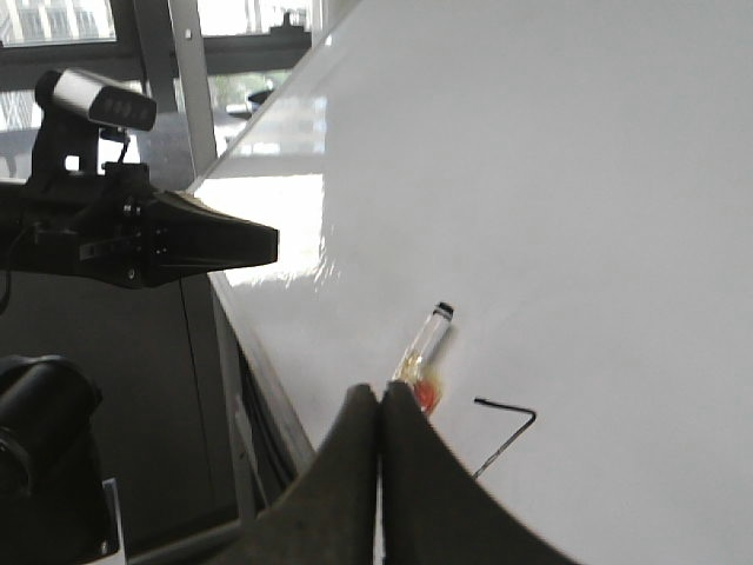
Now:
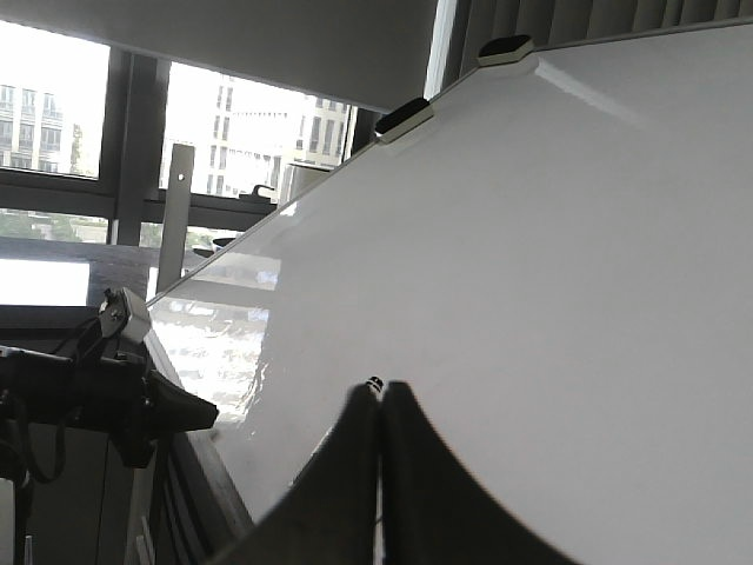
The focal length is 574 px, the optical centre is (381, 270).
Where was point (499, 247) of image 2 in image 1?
[599, 88]
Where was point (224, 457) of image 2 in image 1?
[288, 390]
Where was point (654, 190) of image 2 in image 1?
out of view
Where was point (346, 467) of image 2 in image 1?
on the gripper
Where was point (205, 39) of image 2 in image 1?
out of view
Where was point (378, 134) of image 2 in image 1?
out of view
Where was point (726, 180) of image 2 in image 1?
out of view
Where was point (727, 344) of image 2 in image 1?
out of view
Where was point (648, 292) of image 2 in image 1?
out of view
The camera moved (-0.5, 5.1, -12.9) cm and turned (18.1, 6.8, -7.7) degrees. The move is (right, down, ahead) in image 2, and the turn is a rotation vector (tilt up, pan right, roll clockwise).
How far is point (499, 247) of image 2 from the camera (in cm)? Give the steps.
Match in image 1: (599, 88)
Lens distortion: small
With the camera's turn undone = (599, 88) rotated by (-18.1, -6.8, 7.7) degrees = (526, 302)
Parallax in y = 302 - 247 = 55 px
Pixels from centre = 302 - 270 = 32 px
Depth = (focal length * move down - pixels from centre * move ahead) / parallax = (574 * 5.1 - 32 * (-12.9)) / 55 = (2927.4 - (-412.8)) / 55 = 3340.2 / 55 = 60.7 cm
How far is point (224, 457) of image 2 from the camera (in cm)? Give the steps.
Match in image 1: (288, 390)
Lens distortion: small
With the camera's turn undone = (288, 390) rotated by (-18.1, -6.8, 7.7) degrees = (168, 585)
Parallax in y = 585 - 457 = 128 px
Pixels from centre = 585 - 270 = 315 px
Depth = (focal length * move down - pixels from centre * move ahead) / parallax = (574 * 5.1 - 315 * (-12.9)) / 128 = (2927.4 - (-4063.5)) / 128 = 6990.9 / 128 = 54.6 cm
